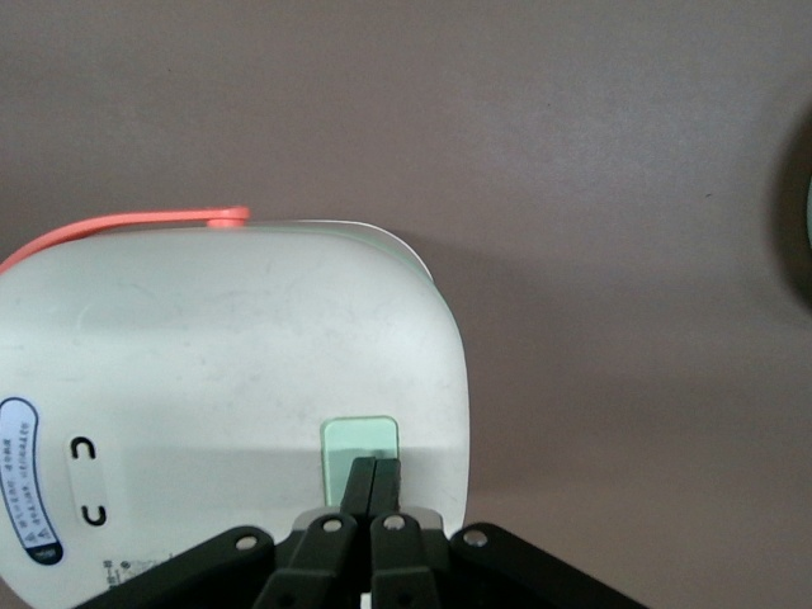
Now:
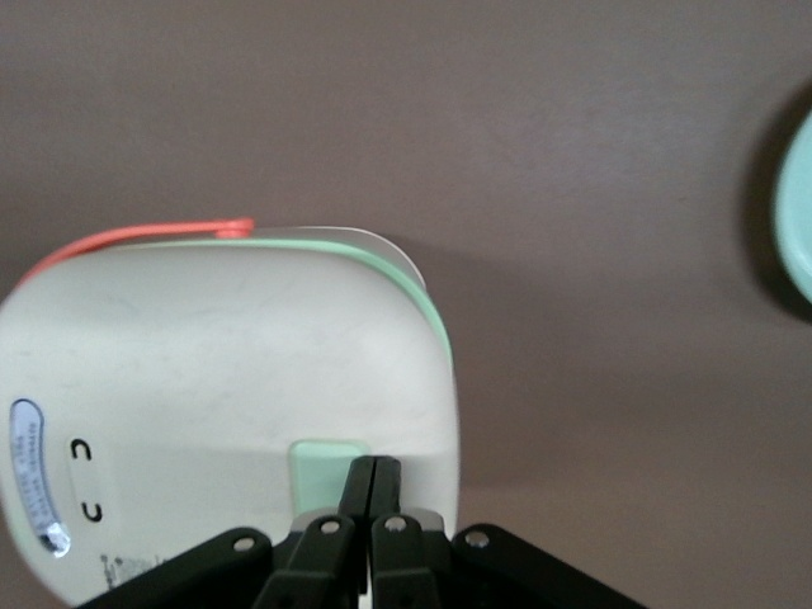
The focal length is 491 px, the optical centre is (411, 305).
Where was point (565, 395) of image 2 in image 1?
[581, 402]
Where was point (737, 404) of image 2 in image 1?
[765, 414]
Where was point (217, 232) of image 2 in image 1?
[209, 221]
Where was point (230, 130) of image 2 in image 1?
[228, 117]
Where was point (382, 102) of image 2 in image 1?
[390, 88]
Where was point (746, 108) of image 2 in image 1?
[781, 97]
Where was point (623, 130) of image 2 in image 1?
[647, 120]
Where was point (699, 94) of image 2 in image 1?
[730, 82]
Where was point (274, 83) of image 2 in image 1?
[276, 67]
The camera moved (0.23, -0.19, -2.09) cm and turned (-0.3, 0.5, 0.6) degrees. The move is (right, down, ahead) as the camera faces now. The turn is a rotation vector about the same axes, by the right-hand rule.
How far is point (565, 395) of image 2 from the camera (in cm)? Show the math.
Match in image 1: (581, 402)
Lens distortion: small
Corrected for the turn = (581, 402) rotated by (0.3, -0.5, -0.6) degrees = (577, 397)
Parallax in x = 577 - 565 = 12 px
Pixels from centre = 577 - 411 = 166 px
Depth = (focal length · move right - pixels from centre · move ahead) / parallax = (491 · 0.23 - 166 · (-2.09)) / 12 = (112.93 - (-346.94)) / 12 = 459.87 / 12 = 38.3 cm
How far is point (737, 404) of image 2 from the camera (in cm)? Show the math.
Match in image 1: (765, 414)
Lens distortion: small
Corrected for the turn = (765, 414) rotated by (0.3, -0.5, -0.6) degrees = (759, 407)
Parallax in x = 759 - 737 = 22 px
Pixels from centre = 759 - 411 = 348 px
Depth = (focal length · move right - pixels from centre · move ahead) / parallax = (491 · 0.23 - 348 · (-2.09)) / 22 = (112.93 - (-727.32)) / 22 = 840.25 / 22 = 38.2 cm
